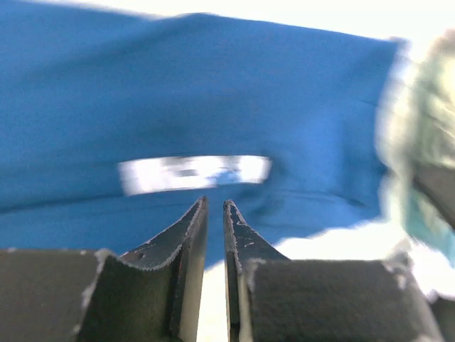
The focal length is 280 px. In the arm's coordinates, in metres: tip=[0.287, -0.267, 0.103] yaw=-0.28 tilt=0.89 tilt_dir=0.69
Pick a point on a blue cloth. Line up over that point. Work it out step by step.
Blue cloth: pixel (103, 90)
Where the gripper would land: (156, 177)
Error right in the picture ≈ -0.036 m
Error up in the picture ≈ 0.064 m
Picture right, in the arm's axes = (cos(yaw), sin(yaw)) = (cos(-0.28), sin(-0.28)) = (0.961, -0.276)
Picture up, in the arm's axes = (-sin(yaw), cos(yaw)) = (0.276, 0.961)
Move = error right · picture right + error up · picture up = -0.036 · (0.961, -0.276) + 0.064 · (0.276, 0.961) = (-0.017, 0.071) m
Target = tip + move = (0.287, -0.267) + (-0.017, 0.071) = (0.270, -0.196) m
Distance to move = √((-0.017)² + 0.071²) = 0.073 m
Lined up before moving (within 0.02 m)? 0.073 ≥ 0.02, so no
